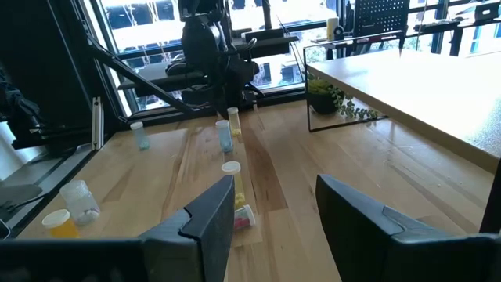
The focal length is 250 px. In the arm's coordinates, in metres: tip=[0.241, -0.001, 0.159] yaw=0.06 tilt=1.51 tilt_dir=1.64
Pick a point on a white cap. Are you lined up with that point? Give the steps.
White cap: at (58, 216)
Spot straight below the gripper: below the picture
Gap right in the picture ≈ -0.267 m
Gap up in the picture ≈ 0.148 m
Picture right, in the arm's axes = (cos(yaw), sin(yaw)) = (cos(0.06), sin(0.06)) = (0.998, 0.060)
Picture up, in the arm's axes = (-sin(yaw), cos(yaw)) = (-0.060, 0.998)
Move = gap right × picture right + gap up × picture up = -0.267 × (0.998, 0.060) + 0.148 × (-0.060, 0.998) = (-0.275, 0.132) m
New position = tip + move = (0.241, -0.001) + (-0.275, 0.132) = (-0.034, 0.131) m
Distance to move = √((-0.275)² + 0.132²) = 0.305 m
Lined up (within 0.02 m)? 0.305 ≥ 0.02, so no
